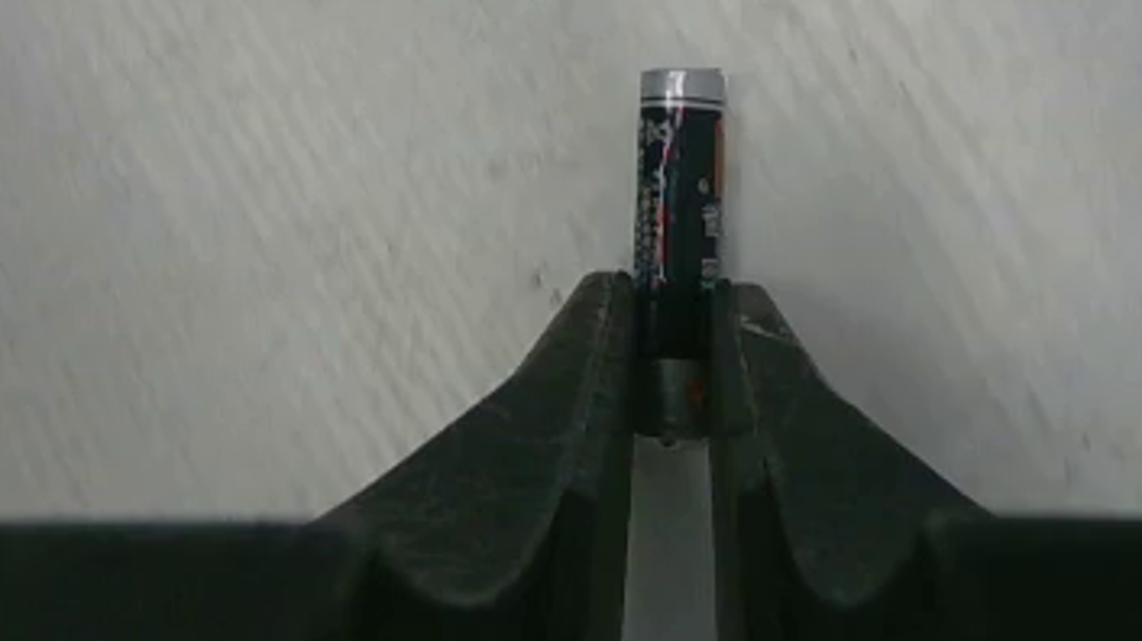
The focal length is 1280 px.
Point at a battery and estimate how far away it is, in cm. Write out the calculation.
Location: (677, 263)
Endpoints: (674, 438), (682, 69)
Size in the image = √((682 − 674)² + (438 − 69)²) = 369 px
Actual size ≈ 4.2 cm
Depth = focal length × actual size ÷ size in the image = 1280 × 4.2 ÷ 369 = 14.6 cm
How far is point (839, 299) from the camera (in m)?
0.151
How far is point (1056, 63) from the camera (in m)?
0.150
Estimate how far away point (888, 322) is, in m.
0.150
